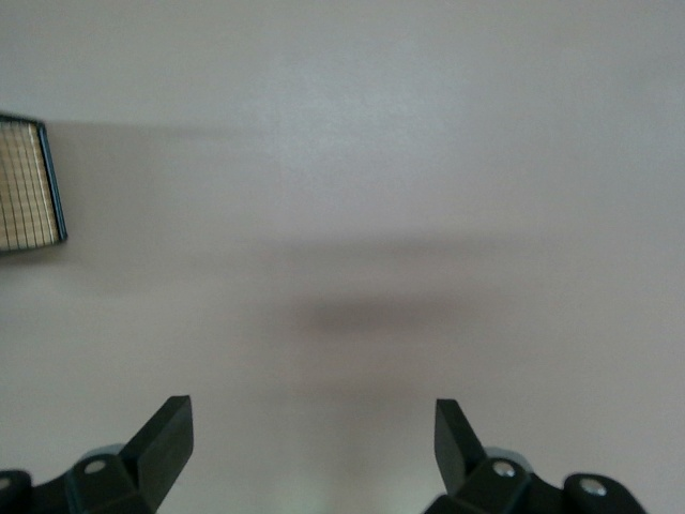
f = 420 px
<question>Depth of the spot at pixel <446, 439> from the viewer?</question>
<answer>13.2 centimeters</answer>
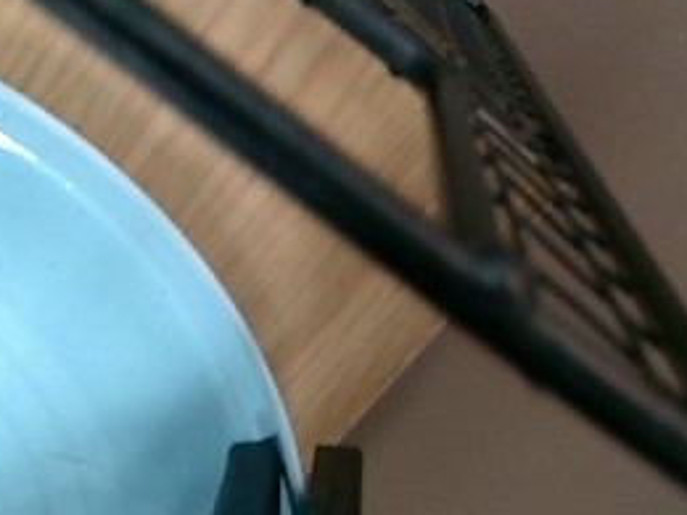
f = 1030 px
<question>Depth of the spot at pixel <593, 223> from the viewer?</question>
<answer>12.1 centimeters</answer>
